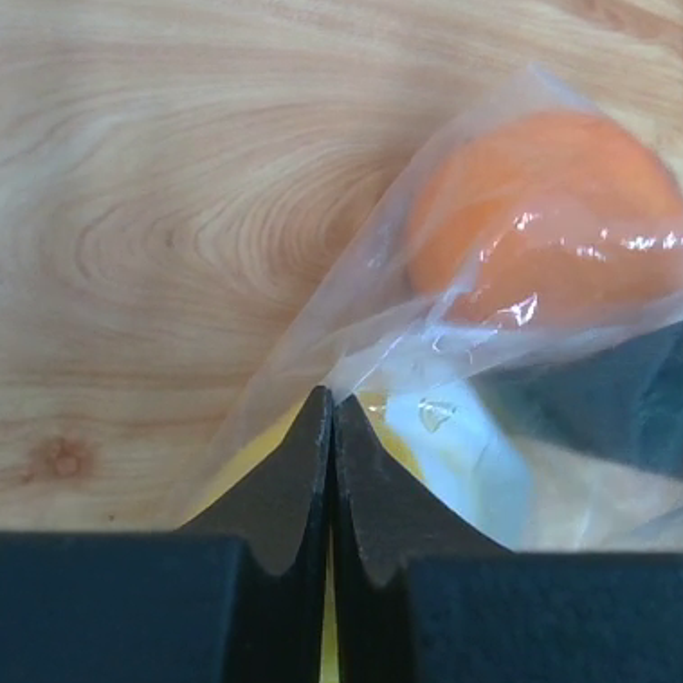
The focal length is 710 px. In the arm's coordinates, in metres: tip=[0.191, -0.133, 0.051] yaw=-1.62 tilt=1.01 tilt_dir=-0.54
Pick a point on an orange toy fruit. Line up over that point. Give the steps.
Orange toy fruit: at (559, 220)
Where the gripper would land: (227, 385)
Error right in the image ≈ 0.080 m
Error up in the image ≈ 0.045 m
Image right, in the arm's axes = (cos(yaw), sin(yaw)) = (cos(-1.62), sin(-1.62)) = (-0.049, -0.999)
Image up, in the arm's axes = (-sin(yaw), cos(yaw)) = (0.999, -0.049)
Move = error right * image right + error up * image up = 0.080 * (-0.049, -0.999) + 0.045 * (0.999, -0.049) = (0.041, -0.082) m
New position = tip + move = (0.191, -0.133) + (0.041, -0.082) = (0.232, -0.215) m
Distance to move = sqrt(0.041^2 + (-0.082)^2) = 0.092 m
Lined up to begin with (within 0.02 m)? 0.092 >= 0.02, so no
